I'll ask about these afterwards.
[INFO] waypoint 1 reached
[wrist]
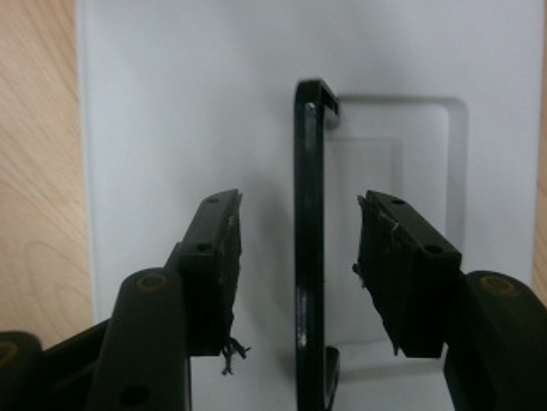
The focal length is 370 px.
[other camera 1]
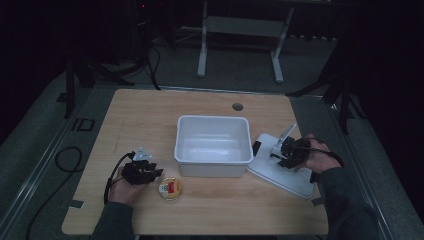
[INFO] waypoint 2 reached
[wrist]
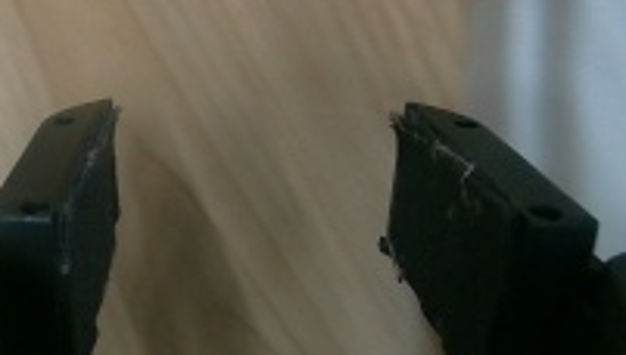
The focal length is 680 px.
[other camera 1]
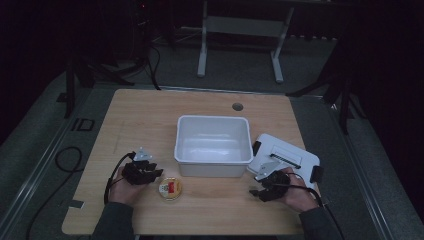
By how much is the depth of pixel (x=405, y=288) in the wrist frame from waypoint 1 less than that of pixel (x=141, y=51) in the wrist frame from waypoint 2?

2.0 inches.

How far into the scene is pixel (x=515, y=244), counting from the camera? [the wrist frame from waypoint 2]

Approximately 3.1 inches.

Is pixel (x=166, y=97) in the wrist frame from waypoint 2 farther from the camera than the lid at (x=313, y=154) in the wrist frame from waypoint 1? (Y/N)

Y.

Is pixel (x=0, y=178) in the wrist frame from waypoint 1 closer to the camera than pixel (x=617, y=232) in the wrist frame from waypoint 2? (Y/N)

N.

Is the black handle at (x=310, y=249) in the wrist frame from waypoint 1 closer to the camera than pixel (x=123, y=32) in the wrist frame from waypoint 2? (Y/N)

Y.

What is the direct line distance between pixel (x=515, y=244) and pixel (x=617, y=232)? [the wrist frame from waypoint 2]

Approximately 1.9 inches.

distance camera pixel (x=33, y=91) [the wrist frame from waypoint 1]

Approximately 5.7 inches.

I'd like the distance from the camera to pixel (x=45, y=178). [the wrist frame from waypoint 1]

Approximately 5.8 inches.

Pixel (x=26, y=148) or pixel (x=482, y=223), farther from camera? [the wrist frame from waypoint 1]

Pixel (x=482, y=223).

